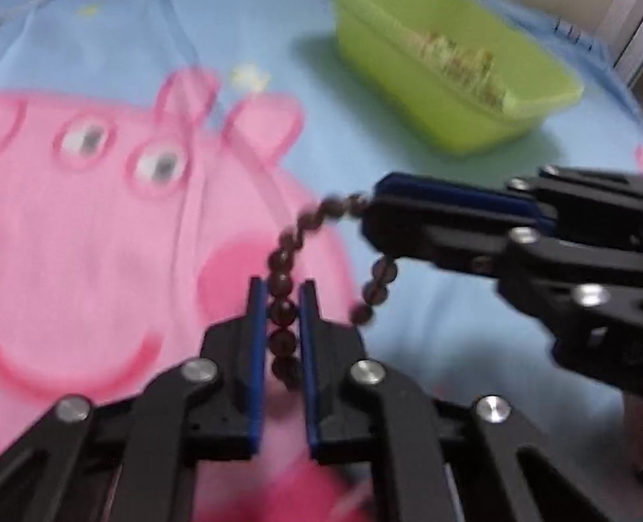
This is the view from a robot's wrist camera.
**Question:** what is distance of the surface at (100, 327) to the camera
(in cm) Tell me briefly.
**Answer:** From where the picture was taken, the surface at (100, 327) is about 13.2 cm away.

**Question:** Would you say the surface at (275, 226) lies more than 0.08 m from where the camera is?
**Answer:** yes

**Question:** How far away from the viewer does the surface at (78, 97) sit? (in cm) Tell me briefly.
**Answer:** The distance from the camera to the surface at (78, 97) is 18.2 cm.

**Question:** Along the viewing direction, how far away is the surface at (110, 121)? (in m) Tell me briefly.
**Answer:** The depth of the surface at (110, 121) is 0.180 m.

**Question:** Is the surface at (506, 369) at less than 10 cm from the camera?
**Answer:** no

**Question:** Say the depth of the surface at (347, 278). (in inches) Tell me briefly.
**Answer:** Seen from the camera, the surface at (347, 278) lies at a depth of 6.8 in.

